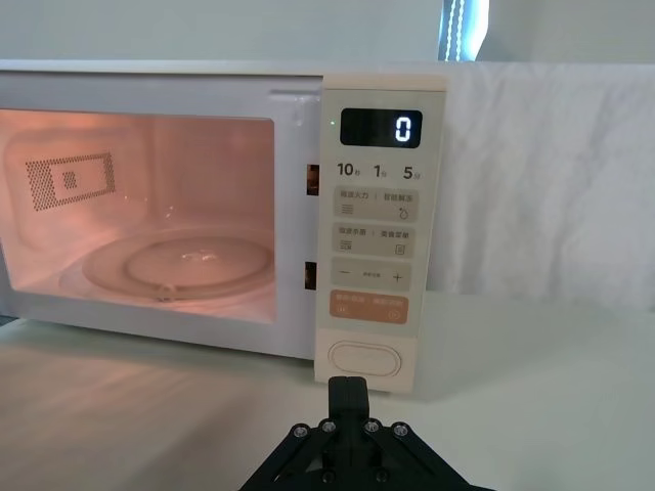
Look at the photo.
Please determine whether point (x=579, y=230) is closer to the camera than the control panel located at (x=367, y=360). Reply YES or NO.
NO
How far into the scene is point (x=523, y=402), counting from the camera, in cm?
Around 33.9 centimetres.
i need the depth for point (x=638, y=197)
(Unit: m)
Around 0.547 metres.
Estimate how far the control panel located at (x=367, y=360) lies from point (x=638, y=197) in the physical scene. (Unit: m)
Around 0.481 metres.
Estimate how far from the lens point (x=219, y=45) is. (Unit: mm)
Estimated at 765 millimetres.
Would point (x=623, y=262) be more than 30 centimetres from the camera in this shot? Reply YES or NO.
YES
